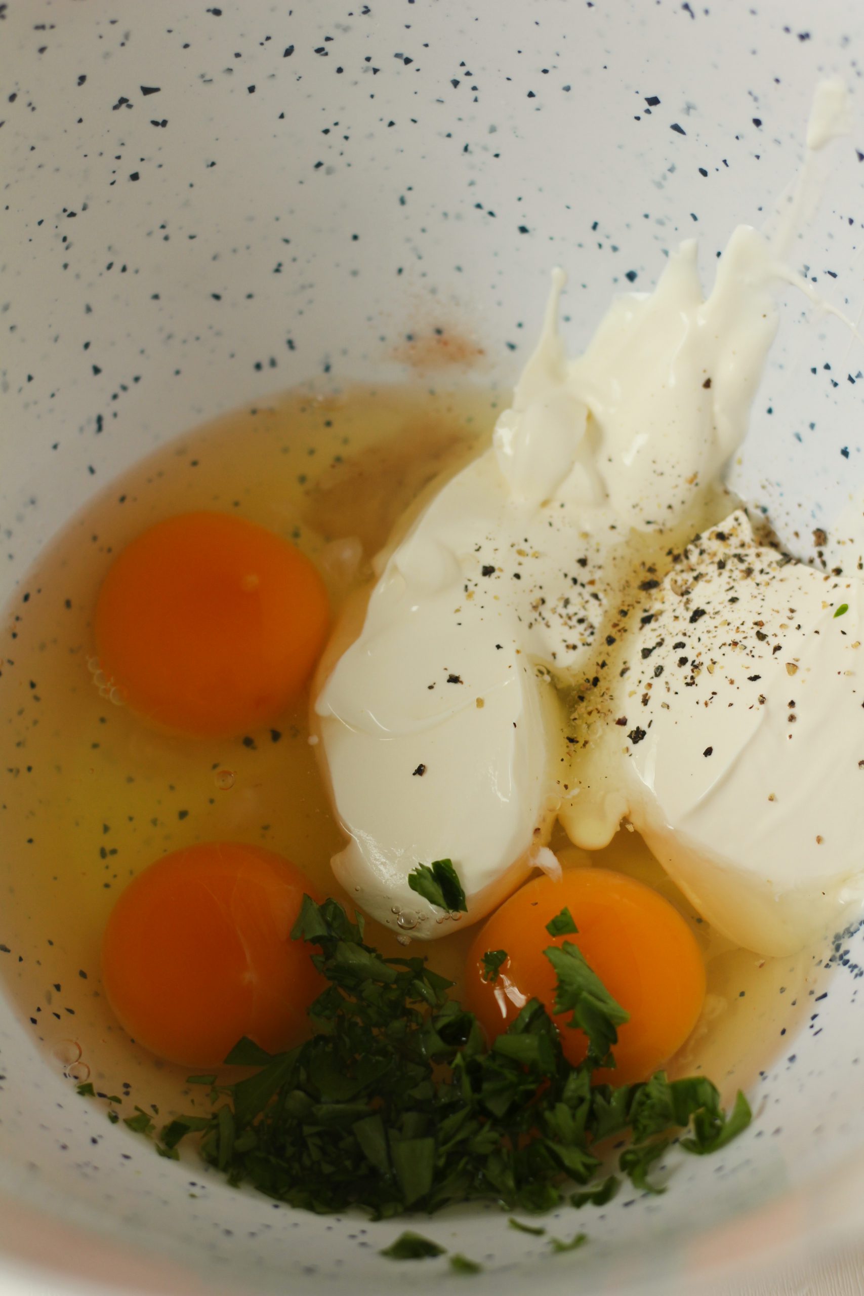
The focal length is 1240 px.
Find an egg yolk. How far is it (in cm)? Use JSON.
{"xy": [610, 952], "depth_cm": 19.8}
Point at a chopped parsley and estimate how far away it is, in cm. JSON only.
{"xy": [438, 1098], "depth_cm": 18.6}
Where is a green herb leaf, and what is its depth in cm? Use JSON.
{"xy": [586, 1000], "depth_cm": 18.4}
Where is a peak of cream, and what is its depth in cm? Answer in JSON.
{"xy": [527, 584], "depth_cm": 22.7}
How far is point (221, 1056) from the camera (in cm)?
20.1
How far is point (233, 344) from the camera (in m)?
0.252
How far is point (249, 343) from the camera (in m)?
0.254
